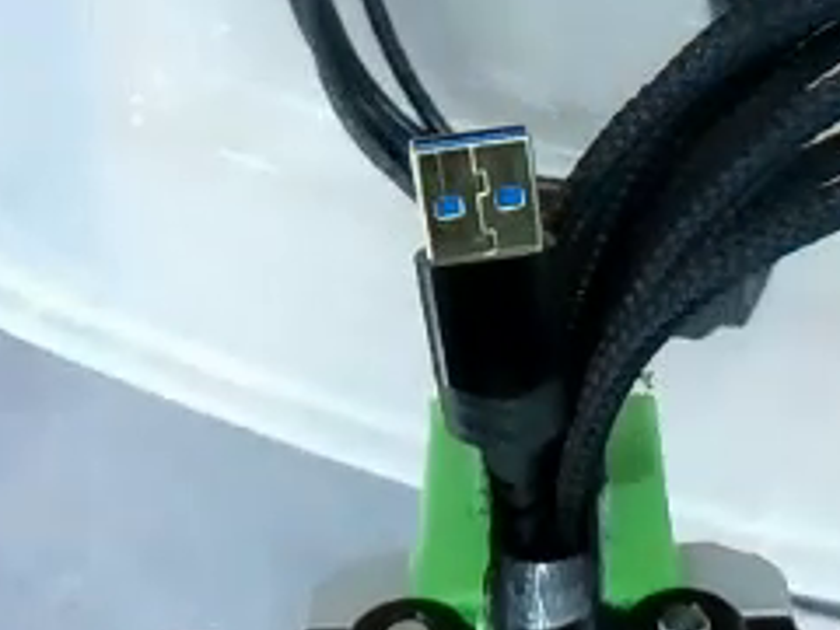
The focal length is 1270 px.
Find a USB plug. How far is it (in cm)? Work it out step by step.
Location: (481, 225)
Edges: (469, 134), (485, 259)
Span in pixels = sqrt((485 - 469)^2 + (259 - 134)^2) = 126 px
Real span: about 1.2 cm
Distance from the camera = focal length * real span / span in pixels = 1270 * 1.2 / 126 = 12.1 cm
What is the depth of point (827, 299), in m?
0.393
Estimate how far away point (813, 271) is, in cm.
39.1
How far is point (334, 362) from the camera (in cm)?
36.1
